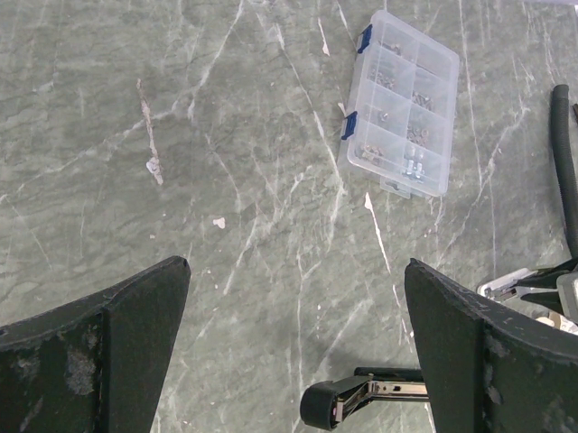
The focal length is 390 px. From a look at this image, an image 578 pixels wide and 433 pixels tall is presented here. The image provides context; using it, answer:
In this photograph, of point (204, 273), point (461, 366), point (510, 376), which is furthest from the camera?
point (204, 273)

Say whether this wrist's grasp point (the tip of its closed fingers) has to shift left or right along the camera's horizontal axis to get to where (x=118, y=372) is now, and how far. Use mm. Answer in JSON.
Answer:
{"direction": "left", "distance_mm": 44}

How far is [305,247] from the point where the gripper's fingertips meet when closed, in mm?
271

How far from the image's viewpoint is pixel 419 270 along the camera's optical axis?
0.417 feet

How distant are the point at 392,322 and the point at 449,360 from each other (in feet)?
1.202

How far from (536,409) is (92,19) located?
17.47 inches

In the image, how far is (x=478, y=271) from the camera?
1.678 feet

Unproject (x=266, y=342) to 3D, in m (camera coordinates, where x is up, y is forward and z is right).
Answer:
(-0.124, 0.386, -0.021)

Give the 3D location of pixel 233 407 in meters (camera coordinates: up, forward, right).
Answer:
(-0.178, 0.364, -0.051)

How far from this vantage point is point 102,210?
35.1 cm

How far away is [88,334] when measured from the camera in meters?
0.085

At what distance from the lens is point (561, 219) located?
1.970ft

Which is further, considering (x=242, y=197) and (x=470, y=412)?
(x=242, y=197)

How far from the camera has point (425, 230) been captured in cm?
48.8

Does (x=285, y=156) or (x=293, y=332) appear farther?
(x=285, y=156)

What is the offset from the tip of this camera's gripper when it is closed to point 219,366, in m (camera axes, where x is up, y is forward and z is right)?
(-0.122, 0.216, -0.066)

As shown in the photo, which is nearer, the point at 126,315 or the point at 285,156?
the point at 126,315

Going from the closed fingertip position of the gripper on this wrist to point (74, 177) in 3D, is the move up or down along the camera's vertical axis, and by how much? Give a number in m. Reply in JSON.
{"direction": "up", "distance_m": 0.052}

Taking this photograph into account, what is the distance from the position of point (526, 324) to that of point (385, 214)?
39.2cm

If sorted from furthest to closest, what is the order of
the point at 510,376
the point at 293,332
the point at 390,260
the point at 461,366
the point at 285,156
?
the point at 390,260 → the point at 285,156 → the point at 293,332 → the point at 461,366 → the point at 510,376

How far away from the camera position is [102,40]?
0.376 metres

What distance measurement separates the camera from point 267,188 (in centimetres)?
41.4

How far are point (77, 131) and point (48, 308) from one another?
15.3 centimetres

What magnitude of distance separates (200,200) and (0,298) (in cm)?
17.5

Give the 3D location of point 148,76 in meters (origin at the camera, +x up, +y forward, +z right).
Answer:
(0.137, 0.387, -0.136)

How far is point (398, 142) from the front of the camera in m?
0.444

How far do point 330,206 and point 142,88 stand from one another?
226mm
